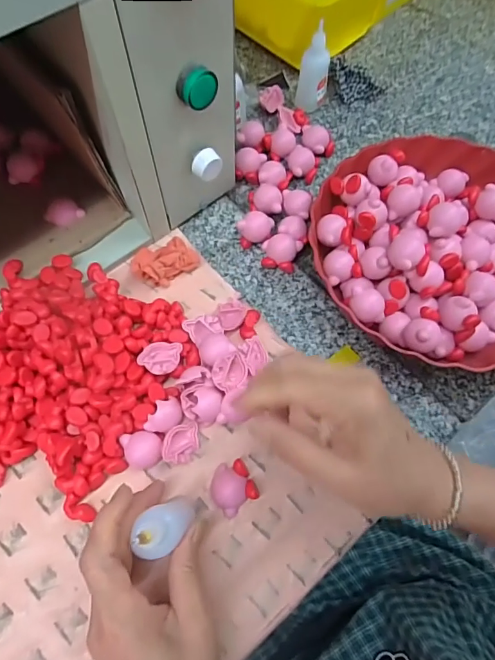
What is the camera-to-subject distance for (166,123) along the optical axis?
1.066ft

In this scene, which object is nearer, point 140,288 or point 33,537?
point 33,537

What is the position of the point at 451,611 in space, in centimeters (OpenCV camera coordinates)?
(15.1, 20.7, 31.6)

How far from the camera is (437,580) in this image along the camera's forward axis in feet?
1.300

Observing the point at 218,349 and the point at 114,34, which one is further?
the point at 218,349

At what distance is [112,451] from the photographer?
0.328 metres

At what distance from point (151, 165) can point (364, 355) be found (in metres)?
0.245

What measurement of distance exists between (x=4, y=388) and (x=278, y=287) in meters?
0.251

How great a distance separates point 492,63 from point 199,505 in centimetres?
66.0

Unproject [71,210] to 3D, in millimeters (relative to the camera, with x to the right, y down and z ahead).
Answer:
(-171, -116, 416)

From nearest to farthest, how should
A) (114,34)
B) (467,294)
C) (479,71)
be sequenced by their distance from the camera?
(114,34) < (467,294) < (479,71)

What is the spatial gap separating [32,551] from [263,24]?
0.633m

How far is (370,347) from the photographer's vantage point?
0.391 metres

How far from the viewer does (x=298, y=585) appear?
0.313 metres

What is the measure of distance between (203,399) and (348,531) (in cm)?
15.0

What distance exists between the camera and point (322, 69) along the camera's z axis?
486 millimetres

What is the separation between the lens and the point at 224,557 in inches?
12.42

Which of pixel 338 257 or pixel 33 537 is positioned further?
pixel 338 257

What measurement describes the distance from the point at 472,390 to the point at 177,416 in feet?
0.856

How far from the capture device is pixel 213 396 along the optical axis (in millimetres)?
341

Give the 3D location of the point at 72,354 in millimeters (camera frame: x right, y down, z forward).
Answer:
(-140, 20, 342)

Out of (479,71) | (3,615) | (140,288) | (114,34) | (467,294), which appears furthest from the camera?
(479,71)

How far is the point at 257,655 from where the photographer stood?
0.432 meters
